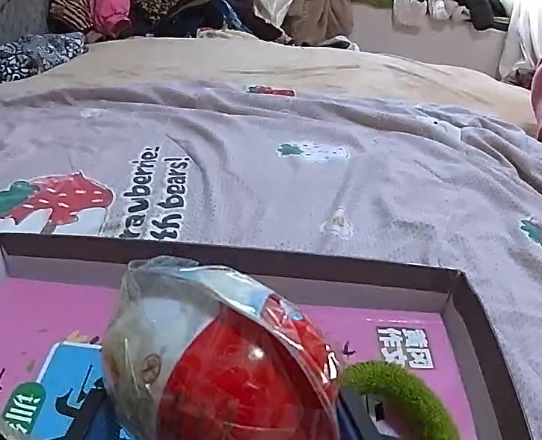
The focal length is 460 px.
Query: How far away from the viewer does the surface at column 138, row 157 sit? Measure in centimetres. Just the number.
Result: 45
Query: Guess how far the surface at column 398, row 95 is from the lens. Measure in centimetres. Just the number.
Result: 85
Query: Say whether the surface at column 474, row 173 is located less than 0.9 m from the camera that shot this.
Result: Yes.
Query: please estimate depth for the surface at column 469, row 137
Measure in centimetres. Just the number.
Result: 58
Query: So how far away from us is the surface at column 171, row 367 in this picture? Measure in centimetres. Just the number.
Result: 9
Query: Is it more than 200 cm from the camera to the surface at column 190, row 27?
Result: No.
